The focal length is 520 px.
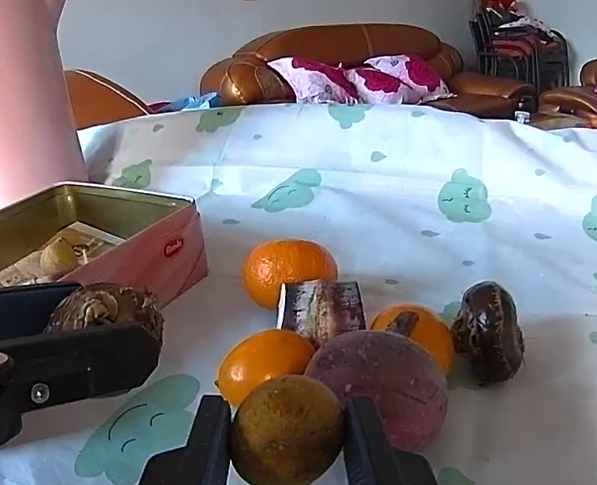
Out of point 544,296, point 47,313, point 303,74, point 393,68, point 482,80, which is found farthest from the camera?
point 482,80

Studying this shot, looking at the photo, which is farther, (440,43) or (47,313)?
(440,43)

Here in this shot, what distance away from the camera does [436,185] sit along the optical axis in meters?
0.420

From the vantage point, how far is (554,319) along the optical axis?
0.247m

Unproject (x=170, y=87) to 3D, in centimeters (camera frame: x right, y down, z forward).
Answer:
(-70.8, -87.4, 271.9)

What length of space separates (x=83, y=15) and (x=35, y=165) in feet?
7.645

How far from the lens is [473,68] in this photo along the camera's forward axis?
401.4cm

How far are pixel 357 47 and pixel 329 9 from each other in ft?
1.354

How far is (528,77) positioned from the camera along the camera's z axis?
11.741 ft

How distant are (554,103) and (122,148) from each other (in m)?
3.344

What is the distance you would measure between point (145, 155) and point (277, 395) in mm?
449

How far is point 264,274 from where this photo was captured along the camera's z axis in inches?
10.17

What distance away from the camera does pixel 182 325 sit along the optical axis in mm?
271

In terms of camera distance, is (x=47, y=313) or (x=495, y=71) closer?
(x=47, y=313)

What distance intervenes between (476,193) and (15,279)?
0.365 metres

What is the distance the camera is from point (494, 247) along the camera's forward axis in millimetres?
334

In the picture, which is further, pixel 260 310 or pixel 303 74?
pixel 303 74

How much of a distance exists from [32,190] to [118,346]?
36.6 cm

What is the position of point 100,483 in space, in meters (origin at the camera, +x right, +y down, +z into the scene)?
(-0.075, 0.091, 0.169)

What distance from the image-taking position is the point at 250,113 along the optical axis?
0.510m

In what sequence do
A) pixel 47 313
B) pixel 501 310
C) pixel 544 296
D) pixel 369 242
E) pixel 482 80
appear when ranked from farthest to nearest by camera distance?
pixel 482 80 → pixel 369 242 → pixel 544 296 → pixel 501 310 → pixel 47 313

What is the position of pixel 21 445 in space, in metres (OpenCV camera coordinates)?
(-0.120, 0.086, 0.186)

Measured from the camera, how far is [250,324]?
10.55 inches
